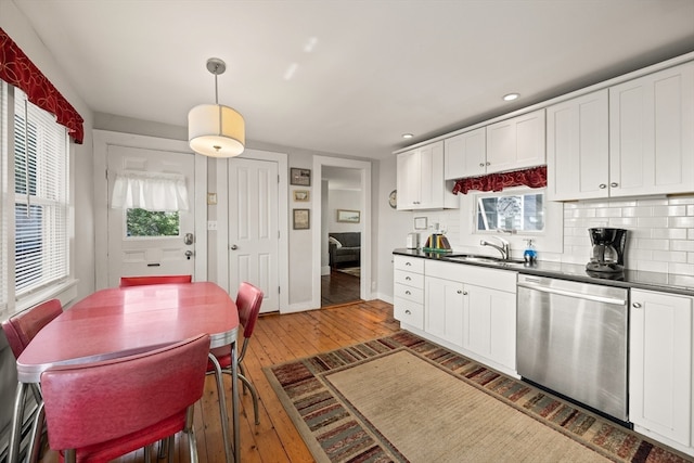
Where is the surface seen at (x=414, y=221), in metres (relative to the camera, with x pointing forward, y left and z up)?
(4.03, -0.97, 0.14)

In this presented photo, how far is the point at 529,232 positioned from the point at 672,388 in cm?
144

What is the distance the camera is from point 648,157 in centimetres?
184

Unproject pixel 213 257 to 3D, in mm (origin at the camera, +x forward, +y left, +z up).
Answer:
(3424, 1622, -315)

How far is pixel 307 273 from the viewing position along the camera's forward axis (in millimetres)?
4145

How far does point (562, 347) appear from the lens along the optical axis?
1.98 meters

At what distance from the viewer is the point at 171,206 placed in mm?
3125

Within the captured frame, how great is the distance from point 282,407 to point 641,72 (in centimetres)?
324

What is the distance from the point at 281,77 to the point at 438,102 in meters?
1.39

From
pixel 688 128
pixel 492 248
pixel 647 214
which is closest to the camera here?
pixel 688 128

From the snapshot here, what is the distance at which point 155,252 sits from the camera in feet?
10.2

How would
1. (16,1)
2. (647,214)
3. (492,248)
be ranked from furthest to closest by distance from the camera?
(492,248) > (647,214) > (16,1)

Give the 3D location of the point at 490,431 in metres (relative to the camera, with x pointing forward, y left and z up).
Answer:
(1.72, -0.87, -1.21)

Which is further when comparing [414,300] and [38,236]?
[414,300]

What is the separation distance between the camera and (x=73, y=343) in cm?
109

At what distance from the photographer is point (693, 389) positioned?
4.91 feet

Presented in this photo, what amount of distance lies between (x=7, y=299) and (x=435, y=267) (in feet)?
9.97

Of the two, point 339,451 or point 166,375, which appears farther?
point 339,451

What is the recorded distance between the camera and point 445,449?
158cm

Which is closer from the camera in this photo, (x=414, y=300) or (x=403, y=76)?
(x=403, y=76)

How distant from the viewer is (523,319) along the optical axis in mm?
2193

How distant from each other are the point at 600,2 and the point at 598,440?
2370mm

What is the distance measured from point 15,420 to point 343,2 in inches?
86.9
